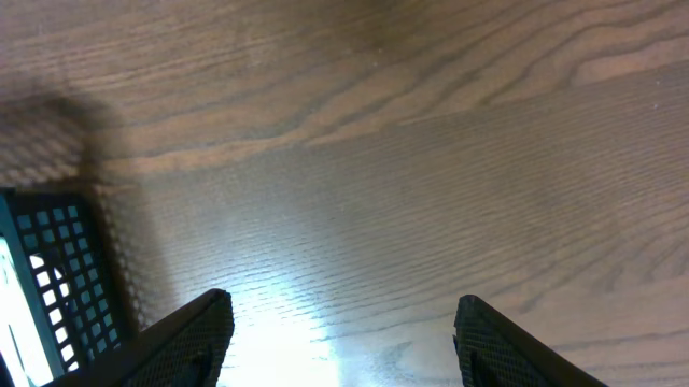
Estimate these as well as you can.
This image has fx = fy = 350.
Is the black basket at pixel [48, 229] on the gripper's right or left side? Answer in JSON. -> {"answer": "left"}
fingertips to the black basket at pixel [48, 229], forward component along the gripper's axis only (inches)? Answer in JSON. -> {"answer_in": 4.8}
